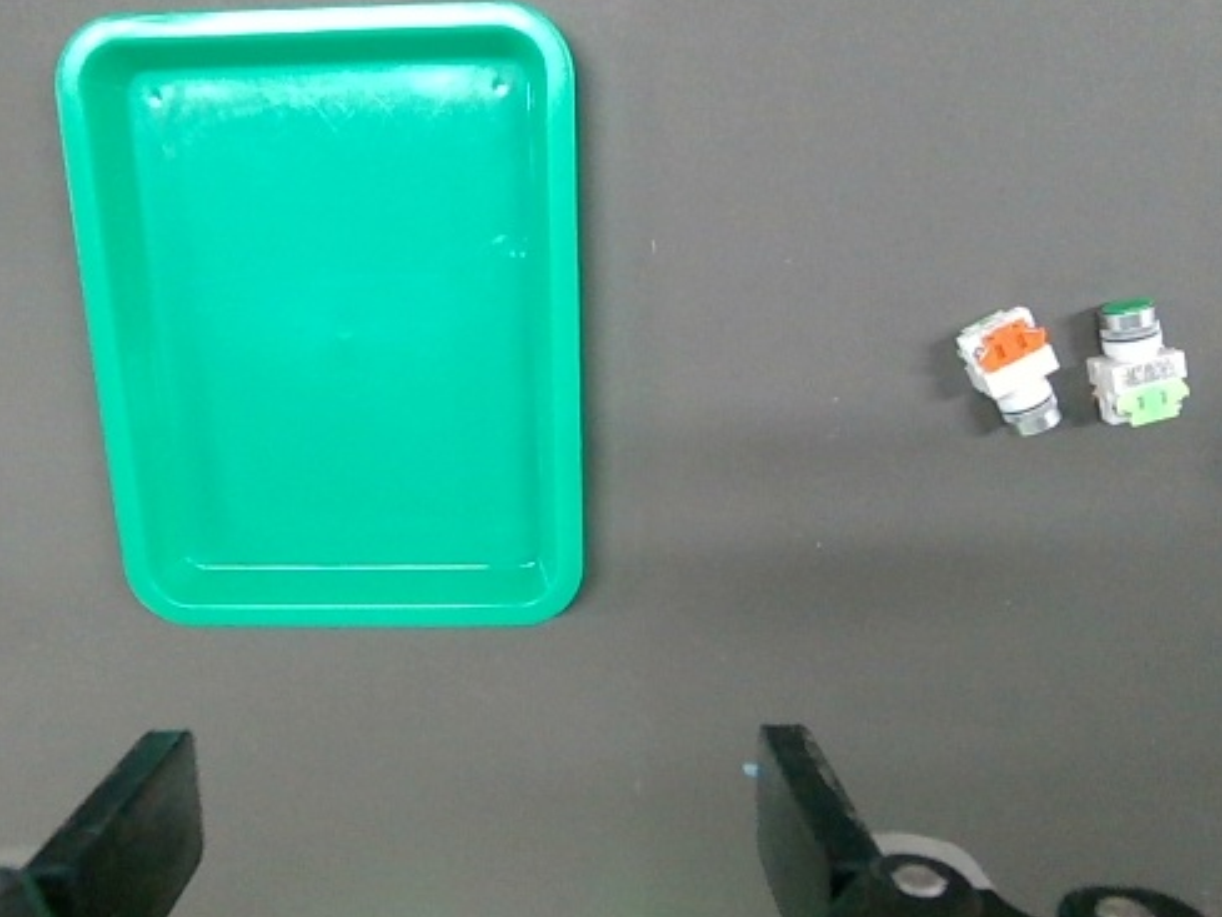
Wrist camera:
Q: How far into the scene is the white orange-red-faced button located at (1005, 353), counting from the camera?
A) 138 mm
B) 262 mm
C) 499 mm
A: C
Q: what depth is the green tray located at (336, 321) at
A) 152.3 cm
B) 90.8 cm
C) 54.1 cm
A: C
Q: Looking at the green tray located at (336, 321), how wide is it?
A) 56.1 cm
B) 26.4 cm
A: B
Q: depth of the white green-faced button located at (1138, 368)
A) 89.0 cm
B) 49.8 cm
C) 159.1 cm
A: B
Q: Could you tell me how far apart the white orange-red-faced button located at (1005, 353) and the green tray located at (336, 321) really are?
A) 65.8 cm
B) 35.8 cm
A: B
